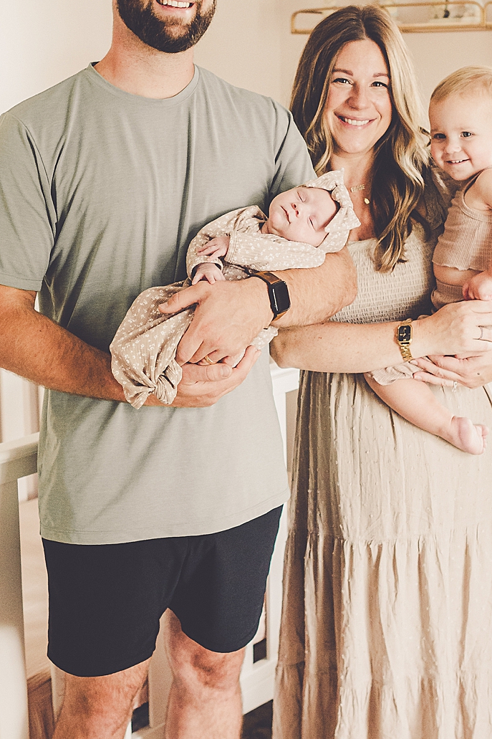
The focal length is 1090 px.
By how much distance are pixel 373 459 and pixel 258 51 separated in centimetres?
190

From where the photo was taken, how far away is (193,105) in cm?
161

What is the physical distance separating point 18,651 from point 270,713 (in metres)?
1.07

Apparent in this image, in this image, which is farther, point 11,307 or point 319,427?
point 319,427

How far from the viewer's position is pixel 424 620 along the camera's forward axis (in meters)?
1.89

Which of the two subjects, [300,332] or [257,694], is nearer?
[300,332]

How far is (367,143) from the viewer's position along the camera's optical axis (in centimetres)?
178

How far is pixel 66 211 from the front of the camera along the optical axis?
5.15 feet

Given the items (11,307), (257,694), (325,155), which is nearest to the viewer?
(11,307)

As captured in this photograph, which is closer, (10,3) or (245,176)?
(245,176)

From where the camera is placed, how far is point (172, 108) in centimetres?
159

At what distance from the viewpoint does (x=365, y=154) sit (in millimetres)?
1814

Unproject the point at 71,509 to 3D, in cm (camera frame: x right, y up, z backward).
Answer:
(-25, -20, -162)

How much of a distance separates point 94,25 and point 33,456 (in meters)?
1.48

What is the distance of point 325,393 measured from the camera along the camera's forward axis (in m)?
1.87

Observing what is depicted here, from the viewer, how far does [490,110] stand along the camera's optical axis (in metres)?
1.83

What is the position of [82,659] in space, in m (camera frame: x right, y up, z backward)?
(-0.24, -0.42, -1.69)

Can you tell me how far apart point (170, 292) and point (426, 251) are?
22.0 inches

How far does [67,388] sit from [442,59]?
1.90 m

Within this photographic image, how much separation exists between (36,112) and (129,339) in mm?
354

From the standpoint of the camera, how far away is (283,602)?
6.53ft

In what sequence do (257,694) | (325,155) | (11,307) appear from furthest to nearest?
1. (257,694)
2. (325,155)
3. (11,307)

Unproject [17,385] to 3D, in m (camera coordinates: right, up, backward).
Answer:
(-0.58, -0.03, -2.81)
